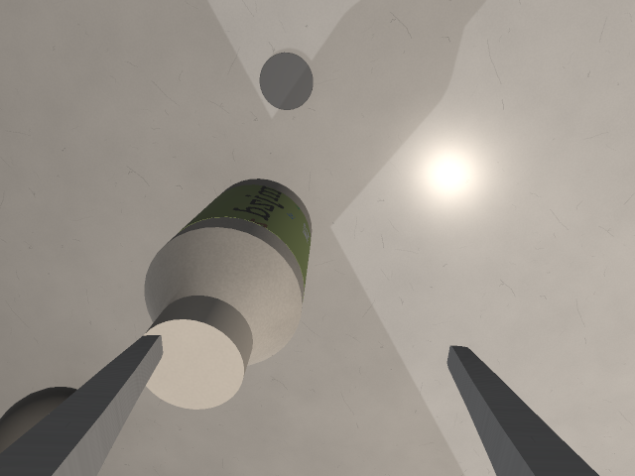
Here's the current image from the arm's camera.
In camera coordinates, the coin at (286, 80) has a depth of 0.187 metres.
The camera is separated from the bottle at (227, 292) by 0.118 metres.
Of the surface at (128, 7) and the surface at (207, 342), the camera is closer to the surface at (207, 342).
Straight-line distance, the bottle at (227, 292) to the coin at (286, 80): 0.115 metres.
